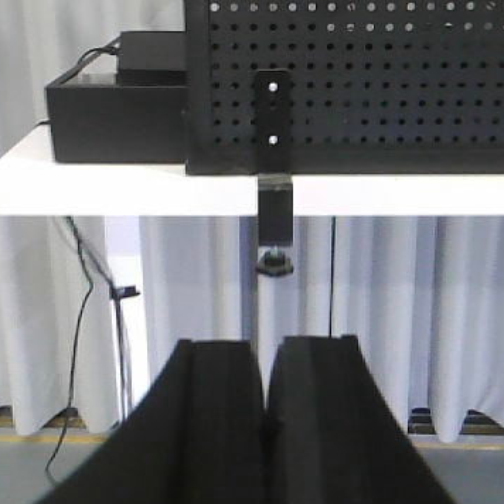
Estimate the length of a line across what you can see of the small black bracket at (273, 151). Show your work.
Real size ≈ 18.1 cm
Opposite edges: (272, 69), (275, 276)
Size in the image = √((275 - 272)² + (276 - 69)²) = 207 px
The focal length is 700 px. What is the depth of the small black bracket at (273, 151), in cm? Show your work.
Depth = focal length × real size / size in the image = 700 × 18.1 / 207 = 61.2 cm
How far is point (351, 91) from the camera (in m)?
0.588
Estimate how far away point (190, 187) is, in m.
0.606
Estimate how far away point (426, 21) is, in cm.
56.7
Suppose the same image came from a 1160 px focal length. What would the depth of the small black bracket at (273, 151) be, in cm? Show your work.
Depth = focal length × real size / size in the image = 1160 × 18.1 / 207 = 101.4 cm
